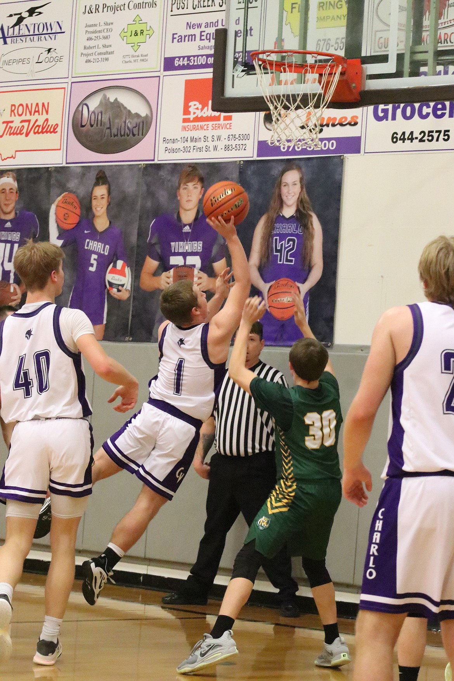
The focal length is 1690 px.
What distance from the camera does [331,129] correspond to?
14.0 meters

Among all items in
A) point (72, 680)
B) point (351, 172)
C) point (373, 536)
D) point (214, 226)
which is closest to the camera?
point (373, 536)

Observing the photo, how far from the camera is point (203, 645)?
8.93 meters

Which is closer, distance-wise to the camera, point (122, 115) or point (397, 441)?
point (397, 441)

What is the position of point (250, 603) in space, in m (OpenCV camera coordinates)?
(0.19, 2.12, 13.66)

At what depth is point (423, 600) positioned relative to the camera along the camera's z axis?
5848 mm

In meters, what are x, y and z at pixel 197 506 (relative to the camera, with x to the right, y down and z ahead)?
(-0.25, 1.40, 14.32)

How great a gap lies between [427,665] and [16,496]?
9.97 ft

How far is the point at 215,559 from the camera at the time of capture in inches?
517

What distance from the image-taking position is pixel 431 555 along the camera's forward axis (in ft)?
19.2

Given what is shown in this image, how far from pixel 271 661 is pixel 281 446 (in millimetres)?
1264

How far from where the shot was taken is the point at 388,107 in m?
13.6

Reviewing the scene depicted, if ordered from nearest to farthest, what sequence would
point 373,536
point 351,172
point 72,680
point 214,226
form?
point 373,536 → point 72,680 → point 214,226 → point 351,172

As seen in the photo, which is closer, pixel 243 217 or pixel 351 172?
pixel 243 217

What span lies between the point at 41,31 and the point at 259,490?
6226mm

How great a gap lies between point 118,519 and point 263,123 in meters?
3.65

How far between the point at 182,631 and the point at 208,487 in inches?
101

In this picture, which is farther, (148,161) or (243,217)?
(148,161)

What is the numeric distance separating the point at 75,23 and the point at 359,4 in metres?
6.10

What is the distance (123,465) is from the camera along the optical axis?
11391mm

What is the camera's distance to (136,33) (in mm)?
15773

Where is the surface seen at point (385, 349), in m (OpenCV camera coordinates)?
(0.56, 0.03, 6.03)

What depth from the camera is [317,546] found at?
991cm
